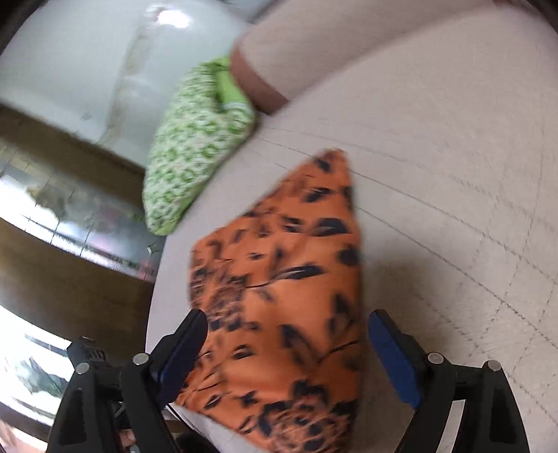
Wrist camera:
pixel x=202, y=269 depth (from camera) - 294 mm.
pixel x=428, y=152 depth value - 165 mm.
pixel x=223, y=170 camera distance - 569 mm.
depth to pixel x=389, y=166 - 192 mm.
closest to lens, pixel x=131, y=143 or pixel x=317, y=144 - Pixel x=317, y=144.
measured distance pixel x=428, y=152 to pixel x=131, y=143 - 1312 mm.
